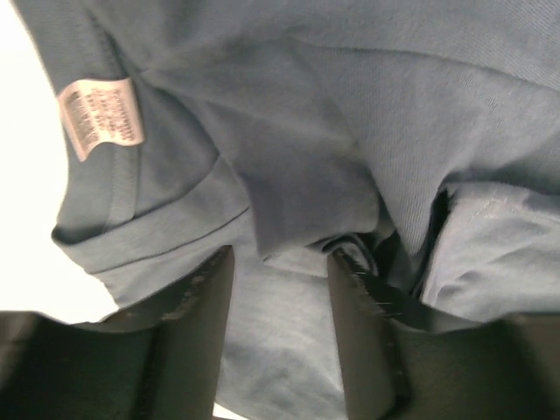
What's the z-distance of the white care label @ column 101, row 118 from the camera, in cm?

Depth: 12.6cm.

At what distance from the camera does the spot at pixel column 315, row 27 appear, in cm?

That's 9.7cm.

Tell me which of the spot at pixel column 332, row 325 and the spot at pixel column 149, row 90 is more distant from the lens.

The farther one is the spot at pixel column 332, row 325.

How far back from the lens is the spot at pixel column 63, row 124, in cm?

Around 13.6cm.

What depth would a depth sensor at the camera report for the spot at pixel column 341, row 157, in cm?

Looks like 12.2cm.

What's the distance from my viewpoint to the spot at pixel column 365, row 356, in cm?

Approximately 7.7cm.

